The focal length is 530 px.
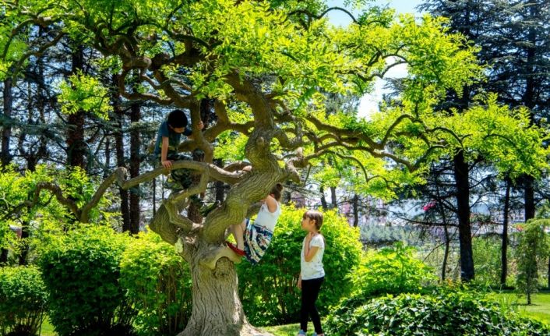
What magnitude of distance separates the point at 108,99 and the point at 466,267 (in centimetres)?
1507

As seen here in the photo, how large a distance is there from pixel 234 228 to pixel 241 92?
5.96ft

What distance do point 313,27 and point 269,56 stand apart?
213 centimetres

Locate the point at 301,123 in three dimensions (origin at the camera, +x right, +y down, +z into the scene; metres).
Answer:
(0.44, -0.75, 8.95)

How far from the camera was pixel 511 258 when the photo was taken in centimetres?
2306

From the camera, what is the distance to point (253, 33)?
5398mm

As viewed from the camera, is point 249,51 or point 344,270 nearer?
point 249,51

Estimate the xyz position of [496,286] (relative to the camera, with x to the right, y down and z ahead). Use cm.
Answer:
(833, 445, 1994)

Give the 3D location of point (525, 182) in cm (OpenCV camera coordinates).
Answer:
(1026, 57, 2173)

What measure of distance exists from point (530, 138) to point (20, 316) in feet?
32.3

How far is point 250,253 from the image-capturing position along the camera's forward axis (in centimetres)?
698

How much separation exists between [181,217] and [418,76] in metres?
4.02

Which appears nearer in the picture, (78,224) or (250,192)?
(250,192)

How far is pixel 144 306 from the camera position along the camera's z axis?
871 centimetres

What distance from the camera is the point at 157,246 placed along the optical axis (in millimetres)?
8891

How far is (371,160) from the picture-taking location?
37.1ft

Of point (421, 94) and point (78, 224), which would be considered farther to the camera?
point (78, 224)

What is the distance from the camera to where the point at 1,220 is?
8.41 meters

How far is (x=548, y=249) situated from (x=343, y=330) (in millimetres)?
11306

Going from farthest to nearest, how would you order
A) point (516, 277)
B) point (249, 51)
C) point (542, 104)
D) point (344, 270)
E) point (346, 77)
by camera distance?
1. point (542, 104)
2. point (516, 277)
3. point (344, 270)
4. point (346, 77)
5. point (249, 51)

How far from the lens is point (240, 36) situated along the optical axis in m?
5.47

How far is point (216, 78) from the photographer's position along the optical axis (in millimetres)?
6141

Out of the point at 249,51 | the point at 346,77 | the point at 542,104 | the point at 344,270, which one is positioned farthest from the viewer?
the point at 542,104
